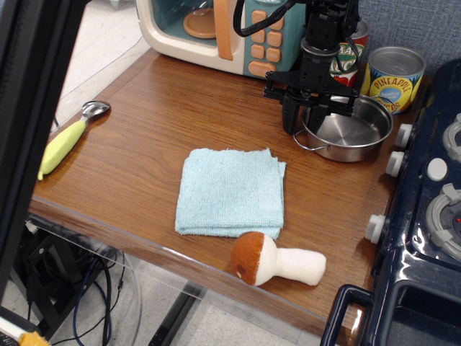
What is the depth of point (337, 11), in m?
0.42
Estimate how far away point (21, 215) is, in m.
0.18
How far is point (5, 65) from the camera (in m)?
0.16
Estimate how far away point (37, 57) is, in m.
0.16
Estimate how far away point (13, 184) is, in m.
0.17
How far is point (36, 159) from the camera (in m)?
0.18
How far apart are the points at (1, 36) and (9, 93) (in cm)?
2.2
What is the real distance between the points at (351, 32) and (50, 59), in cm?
34.8
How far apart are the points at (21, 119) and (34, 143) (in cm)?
1.3
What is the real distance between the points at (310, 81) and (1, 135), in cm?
35.8
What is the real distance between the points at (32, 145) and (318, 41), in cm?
33.3
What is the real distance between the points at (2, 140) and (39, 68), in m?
0.03
